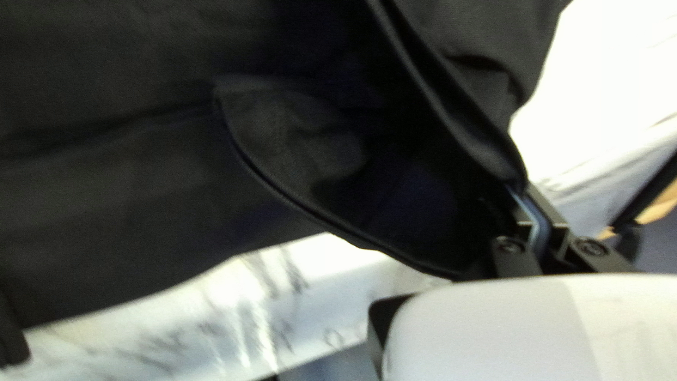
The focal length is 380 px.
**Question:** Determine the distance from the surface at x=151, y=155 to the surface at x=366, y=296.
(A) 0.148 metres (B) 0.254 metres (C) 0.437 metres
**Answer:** B

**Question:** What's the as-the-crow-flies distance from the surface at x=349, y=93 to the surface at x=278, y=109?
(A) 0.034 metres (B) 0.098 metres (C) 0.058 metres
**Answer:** A

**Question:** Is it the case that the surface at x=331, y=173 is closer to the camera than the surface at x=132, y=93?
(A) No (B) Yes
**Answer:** A

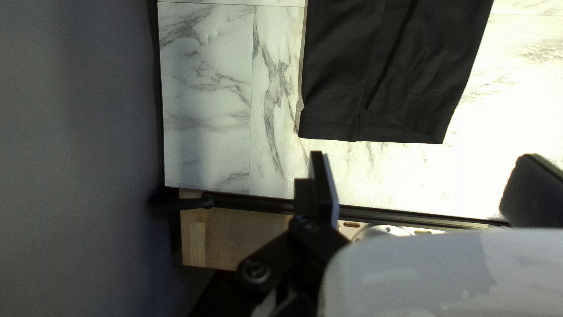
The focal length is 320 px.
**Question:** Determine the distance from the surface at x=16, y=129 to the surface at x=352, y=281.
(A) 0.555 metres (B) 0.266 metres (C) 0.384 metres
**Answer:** C

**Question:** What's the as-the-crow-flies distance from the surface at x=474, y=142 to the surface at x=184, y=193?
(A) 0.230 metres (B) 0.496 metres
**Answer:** B

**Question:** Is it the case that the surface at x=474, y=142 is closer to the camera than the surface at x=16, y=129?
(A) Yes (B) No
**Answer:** B

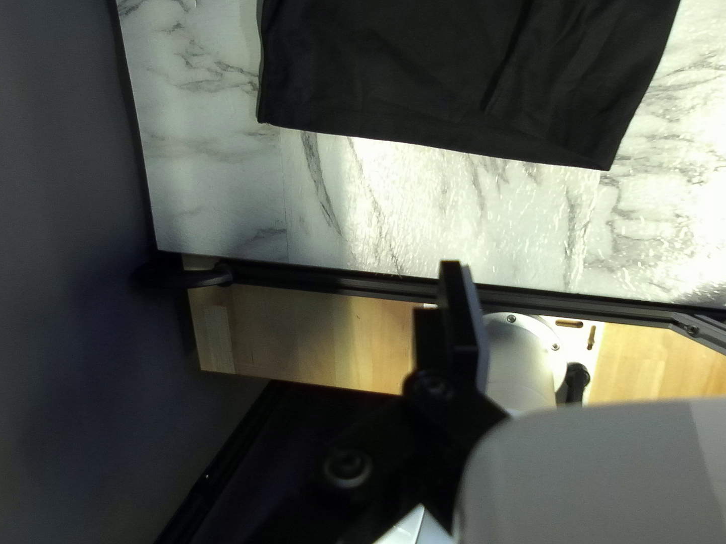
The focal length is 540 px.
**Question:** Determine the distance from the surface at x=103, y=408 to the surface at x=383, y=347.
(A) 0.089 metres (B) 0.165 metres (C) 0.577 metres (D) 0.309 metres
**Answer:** D

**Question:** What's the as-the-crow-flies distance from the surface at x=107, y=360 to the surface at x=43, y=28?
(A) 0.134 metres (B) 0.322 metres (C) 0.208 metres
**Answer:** B

